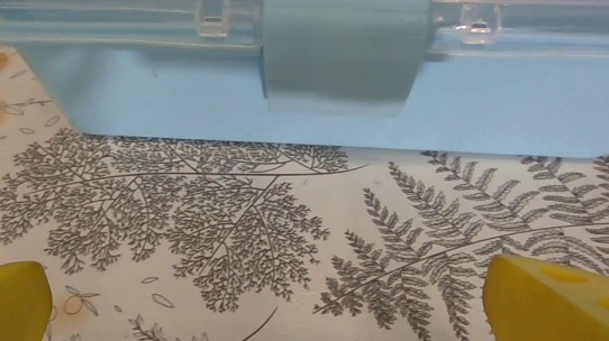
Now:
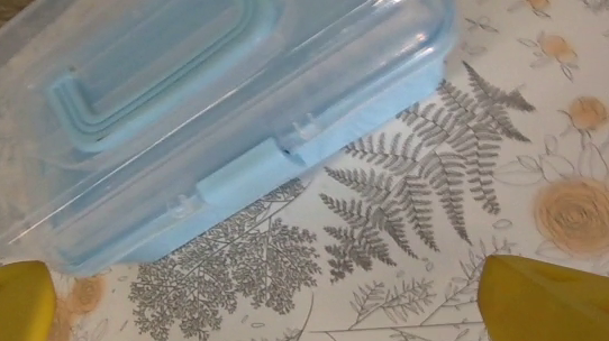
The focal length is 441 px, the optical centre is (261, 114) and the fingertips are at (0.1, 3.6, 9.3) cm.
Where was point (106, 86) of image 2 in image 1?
out of view
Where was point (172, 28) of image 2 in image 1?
out of view
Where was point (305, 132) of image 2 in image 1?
[471, 34]
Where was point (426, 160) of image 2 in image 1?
[544, 234]
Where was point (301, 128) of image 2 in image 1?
[471, 24]
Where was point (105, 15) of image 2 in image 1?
out of view
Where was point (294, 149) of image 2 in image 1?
[428, 59]
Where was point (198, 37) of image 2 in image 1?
out of view
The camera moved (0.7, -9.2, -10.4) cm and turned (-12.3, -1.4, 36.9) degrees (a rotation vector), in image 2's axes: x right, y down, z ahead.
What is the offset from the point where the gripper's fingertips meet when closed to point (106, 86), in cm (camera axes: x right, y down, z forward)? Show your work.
Match in image 1: out of view, so can't triangulate
Depth ~ 21.9 cm
Right of the camera = (x - centre x) * depth / focal length = (106 - 261) * 21.9 / 441 = -7.7 cm
Down from the camera = (y - centre y) * depth / focal length = (86 - 114) * 21.9 / 441 = -1.4 cm
Offset = (right, down, depth) - fingertips = (-7.7, -1.4, 21.9) - (0.1, 3.6, 9.3) = (-7.8, -5.0, 12.6) cm
Between the fingers? no
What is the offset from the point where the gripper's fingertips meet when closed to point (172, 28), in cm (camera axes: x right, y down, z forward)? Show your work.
Match in image 1: out of view, so can't triangulate
Depth ~ 21.5 cm
Right of the camera = (x - centre x) * depth / focal length = (172 - 261) * 21.5 / 441 = -4.3 cm
Down from the camera = (y - centre y) * depth / focal length = (28 - 114) * 21.5 / 441 = -4.2 cm
Offset = (right, down, depth) - fingertips = (-4.3, -4.2, 21.5) - (0.1, 3.6, 9.3) = (-4.4, -7.8, 12.2) cm
Between the fingers? no
